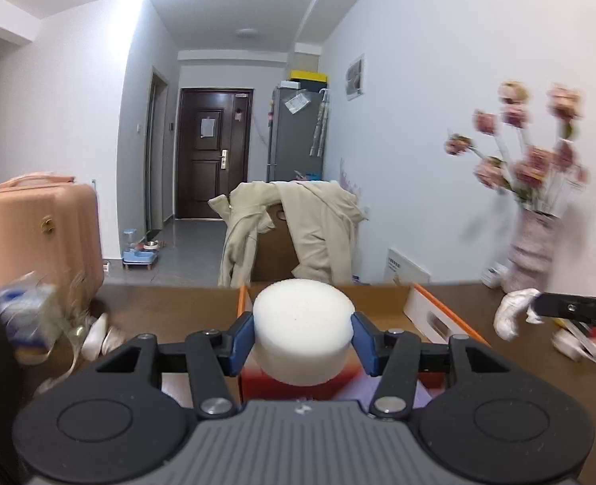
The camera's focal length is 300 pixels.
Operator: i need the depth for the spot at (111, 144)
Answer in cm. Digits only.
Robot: 215.6
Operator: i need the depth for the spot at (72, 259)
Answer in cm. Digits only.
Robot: 39.4
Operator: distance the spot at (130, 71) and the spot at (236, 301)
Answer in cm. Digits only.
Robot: 269.9
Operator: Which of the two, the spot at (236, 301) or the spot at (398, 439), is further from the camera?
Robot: spot at (236, 301)
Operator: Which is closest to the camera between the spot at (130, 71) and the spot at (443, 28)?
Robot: spot at (443, 28)
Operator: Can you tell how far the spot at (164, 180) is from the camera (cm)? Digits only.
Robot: 392.1
